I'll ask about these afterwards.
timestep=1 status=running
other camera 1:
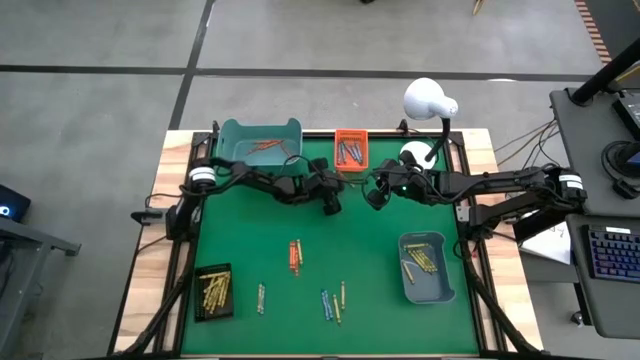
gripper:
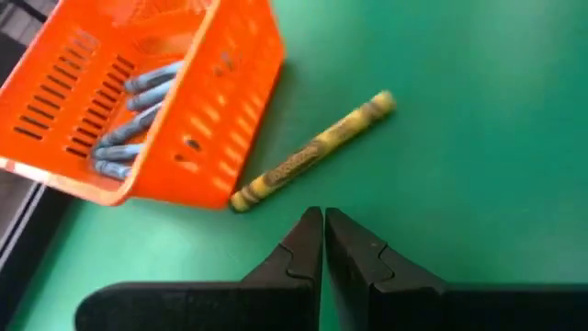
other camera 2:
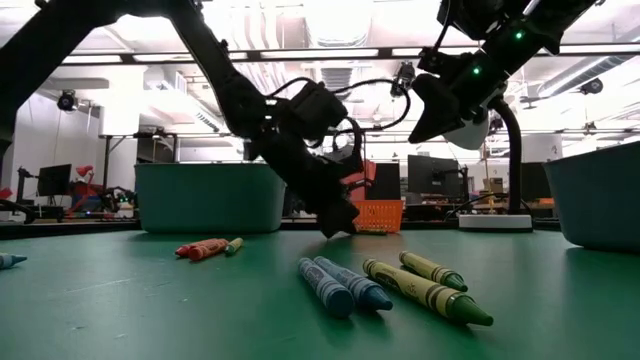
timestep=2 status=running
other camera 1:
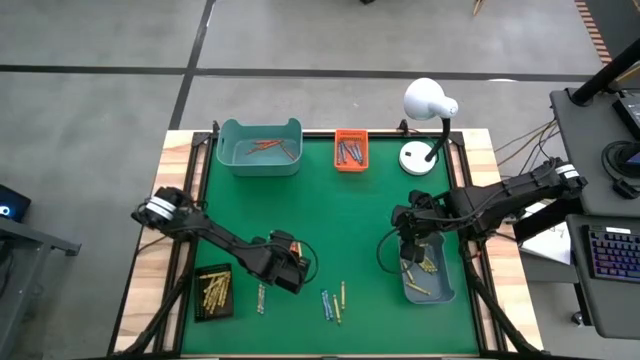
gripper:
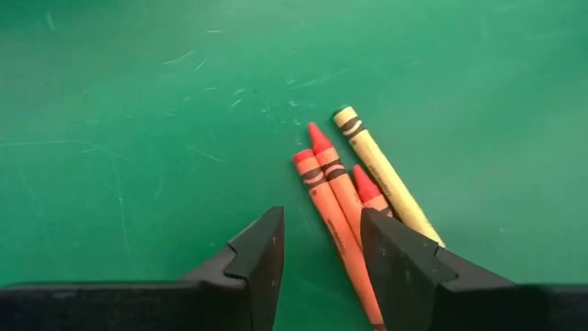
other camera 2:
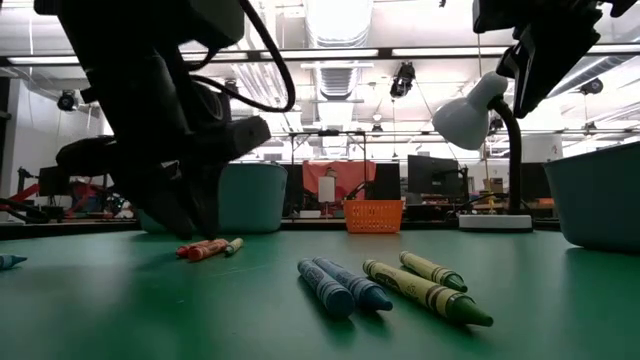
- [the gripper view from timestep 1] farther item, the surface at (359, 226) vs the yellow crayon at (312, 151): yellow crayon at (312, 151)
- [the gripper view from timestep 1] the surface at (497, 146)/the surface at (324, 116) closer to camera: surface at (497, 146)
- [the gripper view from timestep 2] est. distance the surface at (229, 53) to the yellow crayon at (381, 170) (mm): 81
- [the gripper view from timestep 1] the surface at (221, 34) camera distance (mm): 101
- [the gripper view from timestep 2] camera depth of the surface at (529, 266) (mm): 118
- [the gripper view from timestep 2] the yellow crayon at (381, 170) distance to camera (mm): 117
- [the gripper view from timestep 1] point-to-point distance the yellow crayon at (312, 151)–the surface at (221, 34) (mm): 53
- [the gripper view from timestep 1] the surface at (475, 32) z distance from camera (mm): 116
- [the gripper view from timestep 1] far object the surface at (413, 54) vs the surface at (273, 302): surface at (413, 54)
